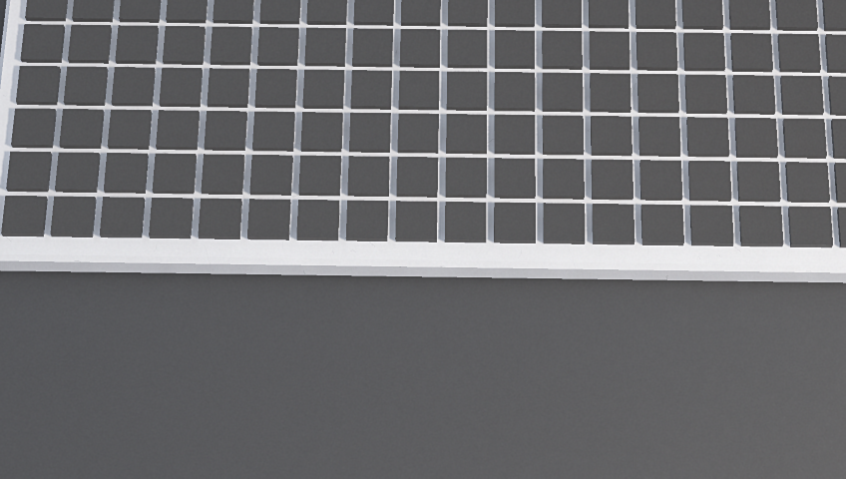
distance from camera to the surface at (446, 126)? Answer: About 30.6 inches.
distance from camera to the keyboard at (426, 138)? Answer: About 30.5 inches.
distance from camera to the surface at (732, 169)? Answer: About 30.4 inches.
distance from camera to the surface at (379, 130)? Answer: About 30.6 inches.
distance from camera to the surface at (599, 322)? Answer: About 30.0 inches.
